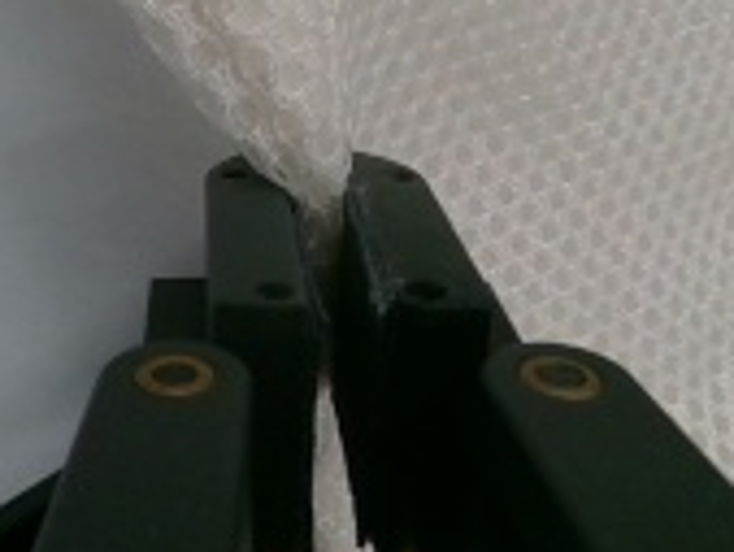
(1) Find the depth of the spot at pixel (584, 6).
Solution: 16 cm
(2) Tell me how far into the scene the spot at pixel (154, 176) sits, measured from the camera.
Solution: 12 cm
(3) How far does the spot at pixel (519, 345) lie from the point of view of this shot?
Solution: 8 cm
